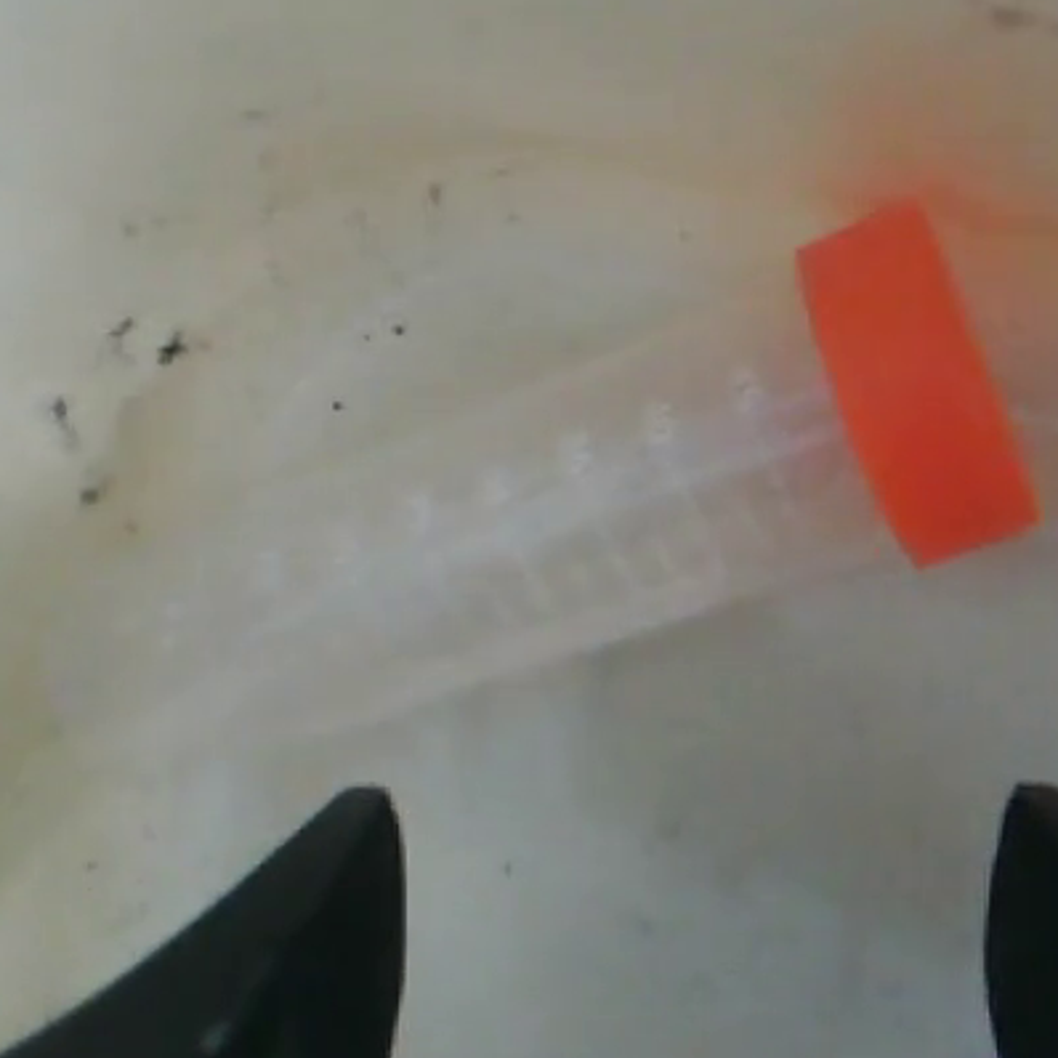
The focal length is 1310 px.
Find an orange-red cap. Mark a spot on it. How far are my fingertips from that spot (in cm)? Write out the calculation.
Where the fingertips would meet: at (700, 883), depth ≈ 12.0 cm
Orange-red cap: at (926, 416), depth ≈ 12.6 cm
Ahead = object depth − fingertip depth = 12.6 − 12.0 = 0.6 cm
Right of the fingertips ≈ 2.2 cm
Down from the fingertips ≈ -4.3 cm
Distance = √(ahead² + right² + down²) = √(0.6² + 2.2² + (-4.3)²) = 4.9 cm
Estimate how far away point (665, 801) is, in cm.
15.6
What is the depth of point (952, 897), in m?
0.149
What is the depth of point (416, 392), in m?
0.158
